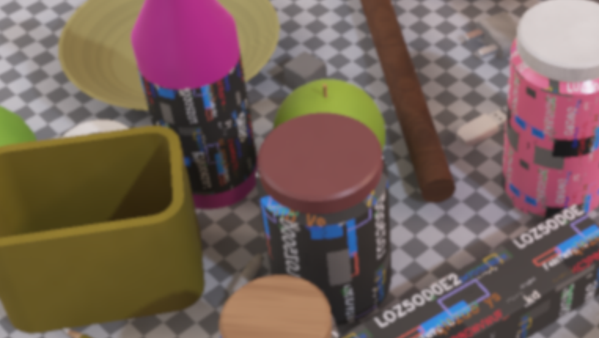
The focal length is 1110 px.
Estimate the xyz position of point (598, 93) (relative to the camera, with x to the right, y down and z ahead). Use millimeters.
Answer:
(182, -46, 663)

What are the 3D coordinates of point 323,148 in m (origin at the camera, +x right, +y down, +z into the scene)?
(0.014, -0.012, 0.648)

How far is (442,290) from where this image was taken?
0.671m

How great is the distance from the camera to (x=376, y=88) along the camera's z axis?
0.861 m

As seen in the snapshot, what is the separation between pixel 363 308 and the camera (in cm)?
69.9

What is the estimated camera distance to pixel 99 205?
0.763m

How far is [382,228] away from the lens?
665 mm

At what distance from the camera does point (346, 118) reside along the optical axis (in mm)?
664

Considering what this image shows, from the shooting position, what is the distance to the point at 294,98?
761 millimetres

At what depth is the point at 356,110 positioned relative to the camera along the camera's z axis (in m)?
0.748

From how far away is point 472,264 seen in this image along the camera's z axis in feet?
2.237
